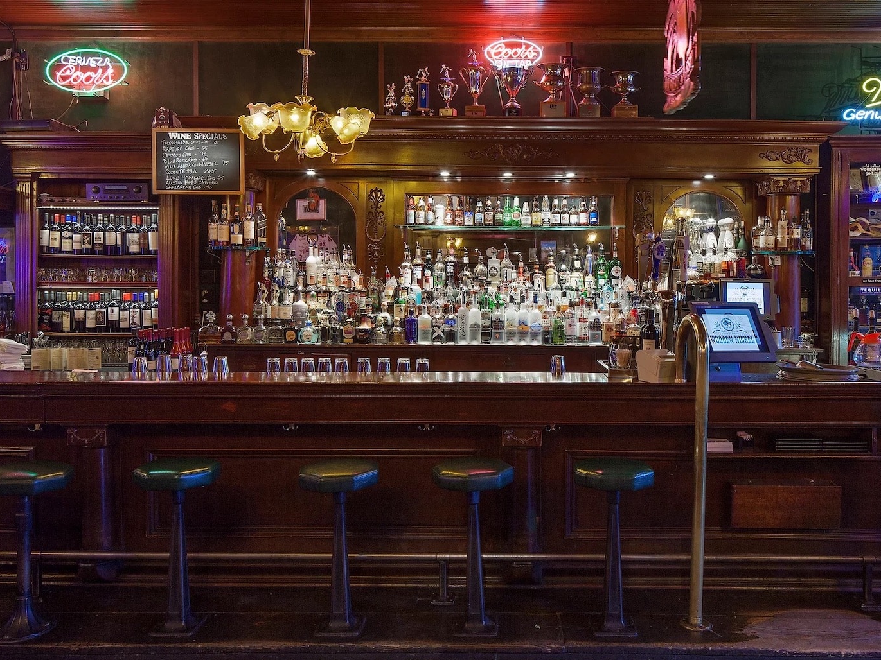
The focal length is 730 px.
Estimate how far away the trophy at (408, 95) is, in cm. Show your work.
Edge pixels: (410, 75), (404, 115)
Actual span ≈ 34.0 cm
Span in the image = √((410 - 404)² + (115 - 75)²) = 40 px
Distance from the camera = focal length · actual span / span in the image = 730 · 34.0 / 40 = 620.5 cm
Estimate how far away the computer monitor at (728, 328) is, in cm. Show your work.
Edge pixels: (690, 303), (776, 360)
Actual span ≈ 45.4 cm
Span in the image = √((776 - 690)² + (360 - 303)²) = 103 px
Distance from the camera = focal length · actual span / span in the image = 730 · 45.4 / 103 = 321.8 cm
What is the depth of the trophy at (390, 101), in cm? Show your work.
Edge pixels: (389, 83), (390, 115)
Actual span ≈ 27.1 cm
Span in the image = √((390 - 389)² + (115 - 83)²) = 32 px
Distance from the camera = focal length · actual span / span in the image = 730 · 27.1 / 32 = 618.2 cm
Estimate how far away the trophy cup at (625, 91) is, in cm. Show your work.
Edge pixels: (624, 70), (624, 118)
Actual span ≈ 38.8 cm
Span in the image = 118 - 70 = 48 px
Distance from the camera = focal length · actual span / span in the image = 730 · 38.8 / 48 = 590.1 cm
